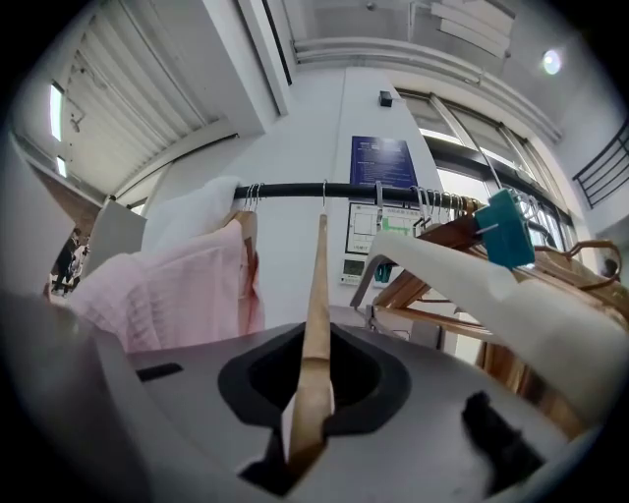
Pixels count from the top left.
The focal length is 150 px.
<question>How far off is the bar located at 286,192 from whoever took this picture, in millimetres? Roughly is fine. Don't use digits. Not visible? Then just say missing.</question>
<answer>Two hundred fifty-six millimetres</answer>
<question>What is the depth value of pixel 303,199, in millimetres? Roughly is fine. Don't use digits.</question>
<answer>Six hundred twenty-three millimetres</answer>
